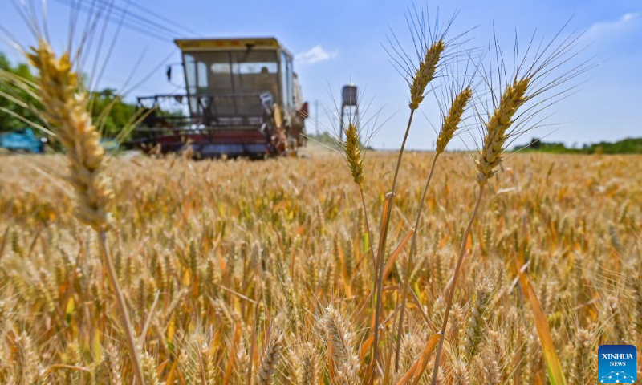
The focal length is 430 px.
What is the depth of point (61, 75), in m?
0.351
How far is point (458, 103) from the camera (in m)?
0.565
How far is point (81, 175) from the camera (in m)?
0.358
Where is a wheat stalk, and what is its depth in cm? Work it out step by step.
Position in the image: (440, 147)
Opposite edges: (395, 368), (467, 87)
Apparent size = sqrt((467 - 395)^2 + (368 - 87)^2) = 290 px
Physical size: about 38.1 cm
Distance = focal length * physical size / apparent size = 430 * 38.1 / 290 = 56.5 cm
